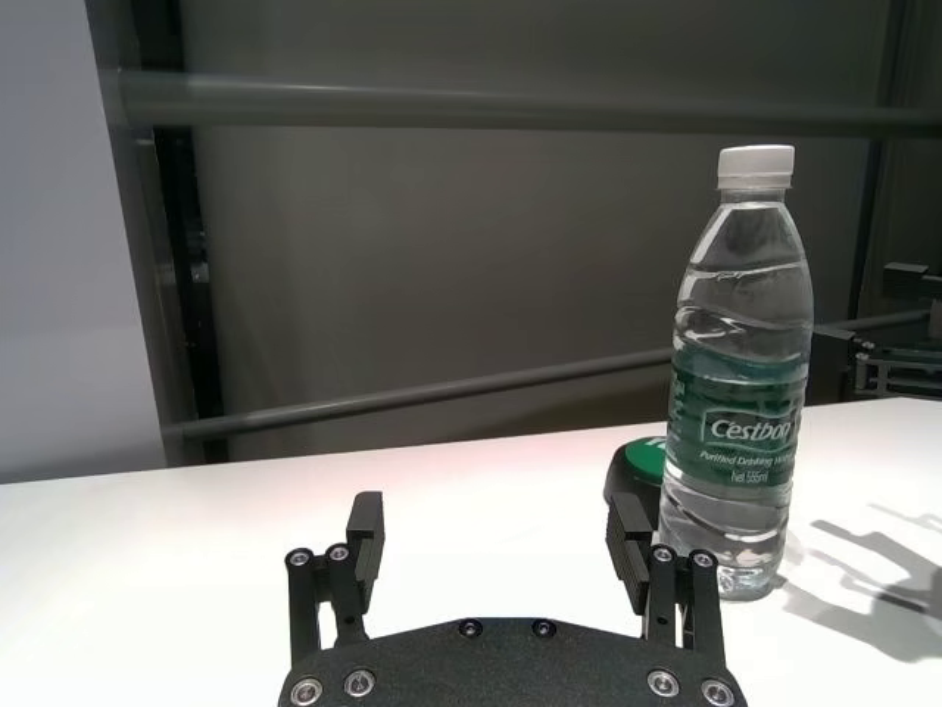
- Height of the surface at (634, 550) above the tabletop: 0.117 m
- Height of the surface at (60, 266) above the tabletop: 0.157 m
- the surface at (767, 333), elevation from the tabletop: 0.144 m
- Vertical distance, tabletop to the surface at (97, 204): 0.200 m
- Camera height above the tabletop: 0.206 m
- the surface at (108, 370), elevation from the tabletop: 0.077 m
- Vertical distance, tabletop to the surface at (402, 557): 0.000 m
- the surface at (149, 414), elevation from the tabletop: 0.037 m
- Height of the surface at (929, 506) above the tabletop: 0.000 m
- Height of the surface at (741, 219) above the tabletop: 0.193 m
